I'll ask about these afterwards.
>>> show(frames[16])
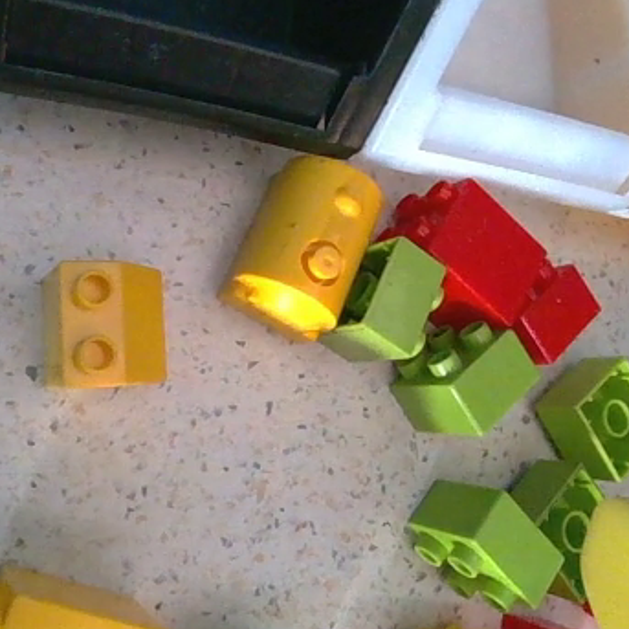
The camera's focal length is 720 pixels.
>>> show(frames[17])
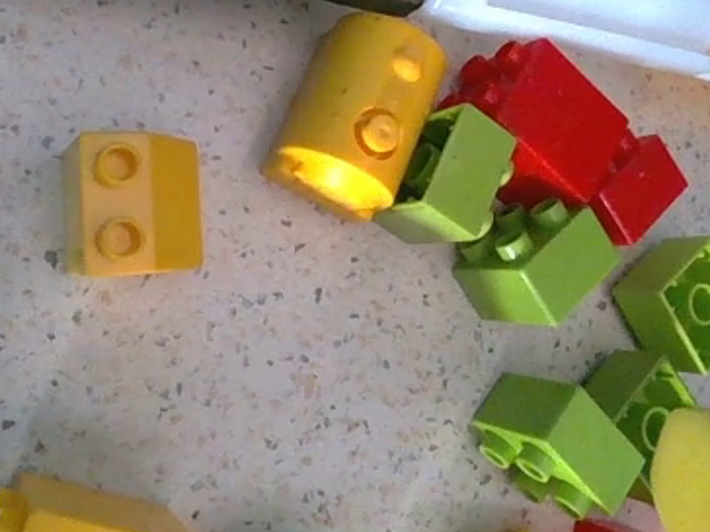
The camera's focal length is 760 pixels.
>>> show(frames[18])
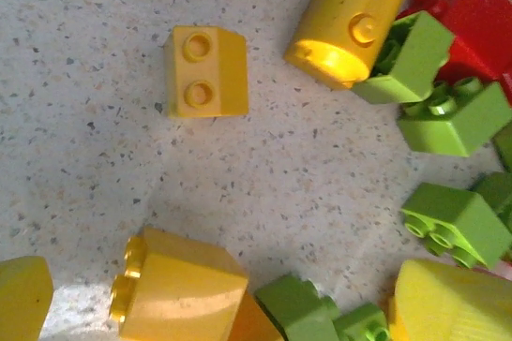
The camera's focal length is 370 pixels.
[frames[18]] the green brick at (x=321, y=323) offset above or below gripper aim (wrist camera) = 2.2 inches down
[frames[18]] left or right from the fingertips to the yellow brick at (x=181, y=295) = left
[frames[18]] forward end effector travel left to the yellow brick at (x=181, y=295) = 0.8 inches
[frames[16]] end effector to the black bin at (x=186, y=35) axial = 4.8 inches
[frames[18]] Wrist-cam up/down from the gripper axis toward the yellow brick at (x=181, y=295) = down
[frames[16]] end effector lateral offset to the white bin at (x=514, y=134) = 3.5 inches to the right
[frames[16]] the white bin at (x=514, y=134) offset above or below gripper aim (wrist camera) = 0.4 inches up
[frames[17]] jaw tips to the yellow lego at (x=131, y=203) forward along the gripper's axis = 3.0 inches
